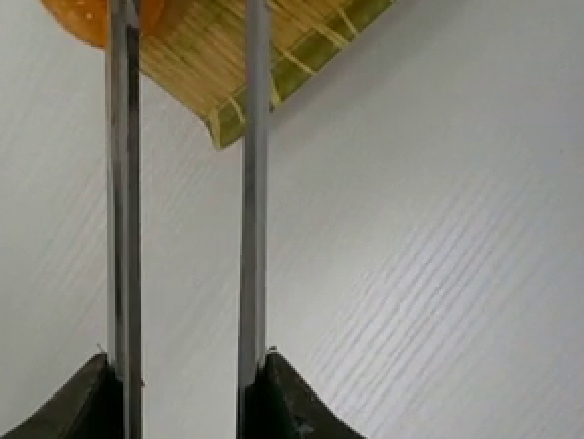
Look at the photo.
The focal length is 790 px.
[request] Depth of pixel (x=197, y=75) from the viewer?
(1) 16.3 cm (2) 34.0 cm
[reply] (2) 34.0 cm
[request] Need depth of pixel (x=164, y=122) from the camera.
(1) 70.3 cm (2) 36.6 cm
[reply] (2) 36.6 cm
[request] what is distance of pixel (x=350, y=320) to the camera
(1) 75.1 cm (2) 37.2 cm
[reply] (2) 37.2 cm
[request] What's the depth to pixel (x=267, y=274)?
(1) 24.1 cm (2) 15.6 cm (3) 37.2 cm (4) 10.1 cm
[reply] (3) 37.2 cm
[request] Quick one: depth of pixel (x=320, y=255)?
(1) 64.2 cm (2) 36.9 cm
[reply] (2) 36.9 cm
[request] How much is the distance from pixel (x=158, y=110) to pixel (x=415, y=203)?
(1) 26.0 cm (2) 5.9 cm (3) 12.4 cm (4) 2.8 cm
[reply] (3) 12.4 cm
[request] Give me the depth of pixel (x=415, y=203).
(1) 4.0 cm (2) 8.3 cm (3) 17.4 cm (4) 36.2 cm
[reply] (4) 36.2 cm
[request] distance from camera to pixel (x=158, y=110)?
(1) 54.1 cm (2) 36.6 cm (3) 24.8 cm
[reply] (2) 36.6 cm
